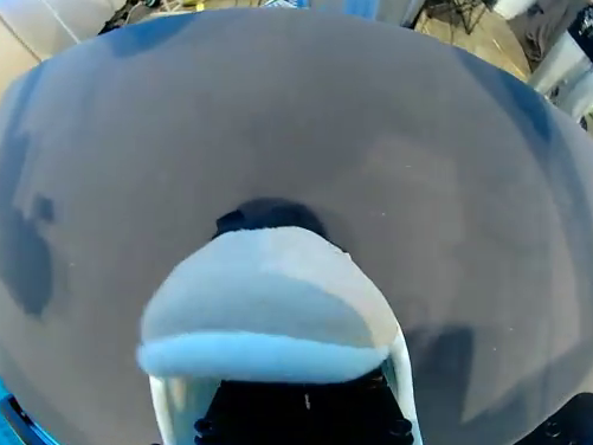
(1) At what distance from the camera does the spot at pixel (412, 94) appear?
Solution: 16.8 centimeters
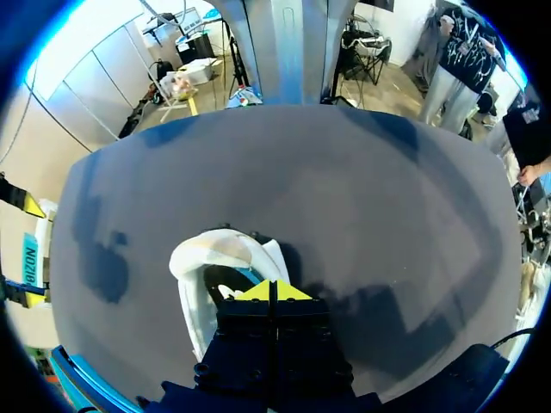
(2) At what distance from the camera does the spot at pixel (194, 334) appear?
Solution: 11.1 centimeters
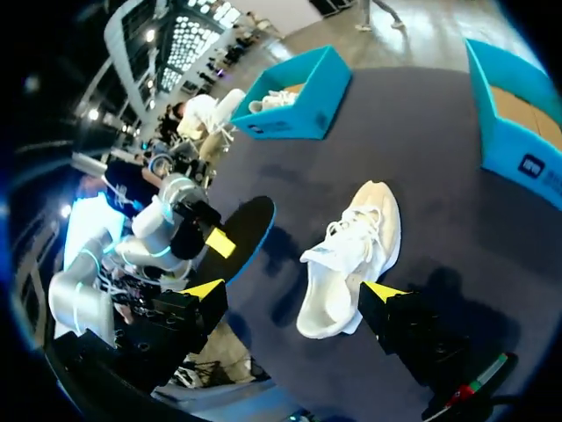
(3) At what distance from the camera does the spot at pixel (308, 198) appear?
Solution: 45.4 centimeters
